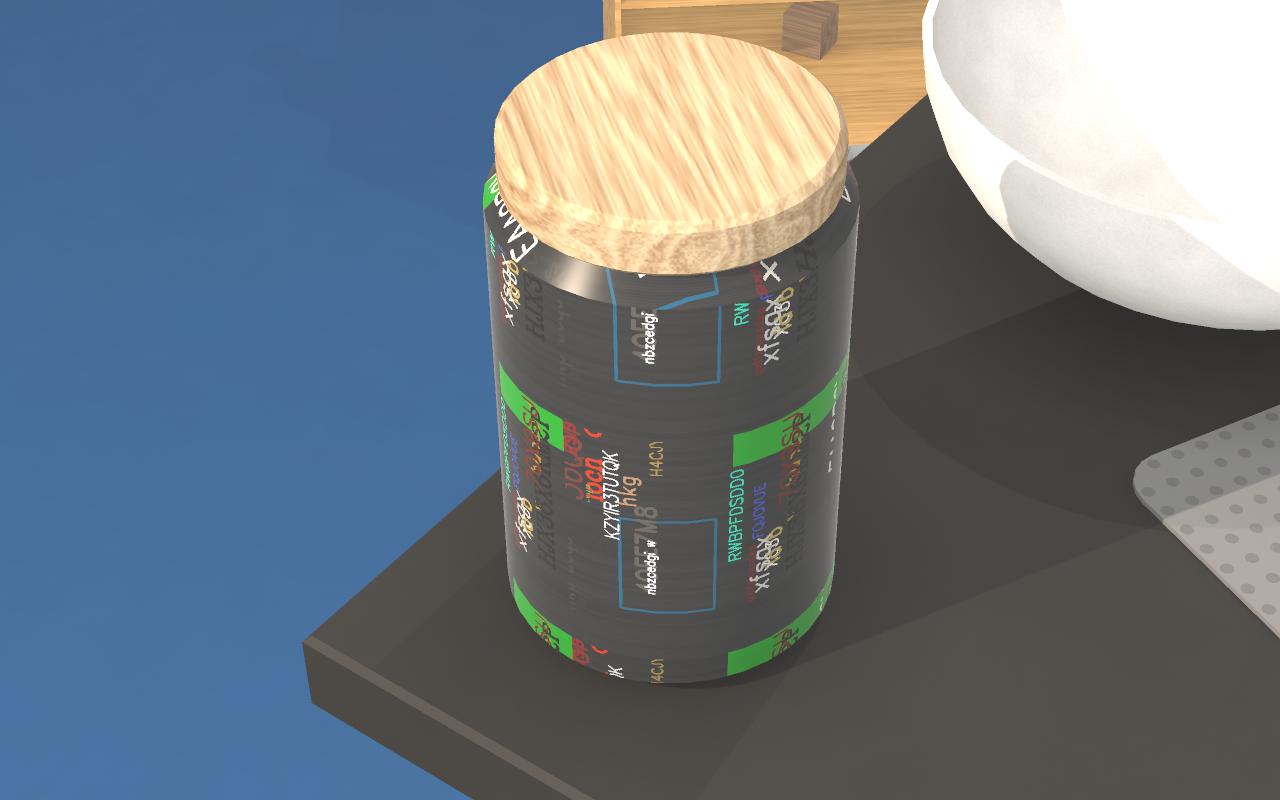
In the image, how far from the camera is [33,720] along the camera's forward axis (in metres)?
1.631

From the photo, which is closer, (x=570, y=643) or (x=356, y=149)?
(x=570, y=643)

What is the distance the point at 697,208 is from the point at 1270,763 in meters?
0.209

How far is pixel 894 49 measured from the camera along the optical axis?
6.713 ft

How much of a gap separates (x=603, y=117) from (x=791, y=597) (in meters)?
0.136

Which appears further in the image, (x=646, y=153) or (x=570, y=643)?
(x=570, y=643)

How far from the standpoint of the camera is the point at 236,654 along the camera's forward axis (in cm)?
168.0

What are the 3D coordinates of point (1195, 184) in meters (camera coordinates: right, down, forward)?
(0.185, -0.072, 0.725)

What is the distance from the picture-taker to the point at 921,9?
2.101 metres

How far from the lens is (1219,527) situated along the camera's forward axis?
1.986 feet

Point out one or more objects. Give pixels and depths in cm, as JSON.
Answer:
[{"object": "jar", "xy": [671, 350], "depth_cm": 48.6}]

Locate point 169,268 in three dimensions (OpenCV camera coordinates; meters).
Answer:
(-0.443, -0.124, 2.052)

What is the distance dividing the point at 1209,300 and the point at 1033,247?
2.20 inches

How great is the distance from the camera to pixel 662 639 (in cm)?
54.7

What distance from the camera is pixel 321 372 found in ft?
6.347

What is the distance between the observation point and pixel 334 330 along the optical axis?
6.494ft

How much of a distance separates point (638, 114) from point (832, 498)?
0.116 metres

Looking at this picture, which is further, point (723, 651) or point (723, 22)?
point (723, 22)
